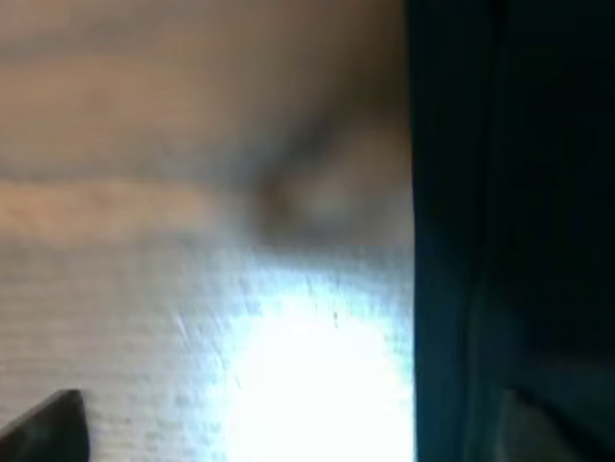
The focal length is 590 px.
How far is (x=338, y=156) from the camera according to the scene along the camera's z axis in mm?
119

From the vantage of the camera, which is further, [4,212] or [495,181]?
[4,212]

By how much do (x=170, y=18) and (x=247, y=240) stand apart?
5.0cm

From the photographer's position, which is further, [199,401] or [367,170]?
[199,401]

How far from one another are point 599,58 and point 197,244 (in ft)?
0.29

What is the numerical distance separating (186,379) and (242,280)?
1.22 inches

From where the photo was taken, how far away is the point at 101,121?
13.2 cm

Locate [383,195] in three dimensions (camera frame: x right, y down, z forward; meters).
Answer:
(0.015, -0.007, 0.118)

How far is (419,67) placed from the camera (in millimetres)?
110

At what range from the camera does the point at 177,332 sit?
0.457 feet

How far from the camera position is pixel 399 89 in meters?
0.11

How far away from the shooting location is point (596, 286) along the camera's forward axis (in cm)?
10.9

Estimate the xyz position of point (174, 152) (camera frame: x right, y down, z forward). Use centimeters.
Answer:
(-3.0, -1.7, 12.9)

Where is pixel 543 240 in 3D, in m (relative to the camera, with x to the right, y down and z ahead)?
(0.044, 0.002, 0.110)

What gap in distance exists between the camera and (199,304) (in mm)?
136

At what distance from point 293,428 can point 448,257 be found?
0.181 feet

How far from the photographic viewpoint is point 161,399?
0.477 feet

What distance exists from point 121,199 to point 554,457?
10.2 cm

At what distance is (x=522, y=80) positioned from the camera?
0.345ft

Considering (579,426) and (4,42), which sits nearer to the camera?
(579,426)

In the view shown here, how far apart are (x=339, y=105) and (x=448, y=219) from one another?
1.21 inches
